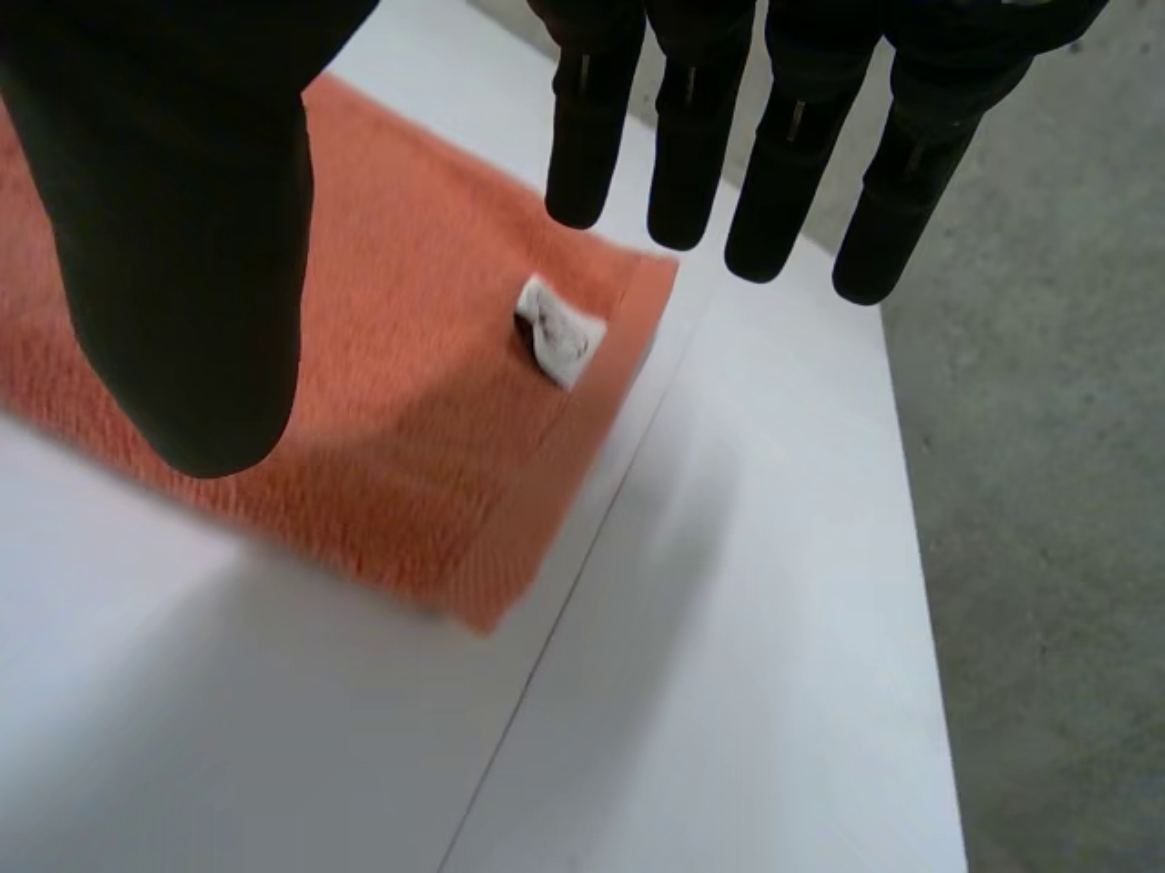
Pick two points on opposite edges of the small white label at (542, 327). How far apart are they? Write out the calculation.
Actual span: about 3.2 cm
Endpoints: (515, 309), (591, 360)
Span in pixels = sqrt((591 - 515)^2 + (360 - 309)^2) = 92 px
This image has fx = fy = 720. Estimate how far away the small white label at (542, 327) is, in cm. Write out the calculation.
Distance from the camera = focal length * actual span / span in pixels = 720 * 3.2 / 92 = 25.0 cm
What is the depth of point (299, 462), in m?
0.167
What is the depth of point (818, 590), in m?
0.241
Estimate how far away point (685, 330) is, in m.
0.333
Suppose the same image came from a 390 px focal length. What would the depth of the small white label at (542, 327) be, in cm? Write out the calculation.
Distance from the camera = focal length * actual span / span in pixels = 390 * 3.2 / 92 = 13.6 cm
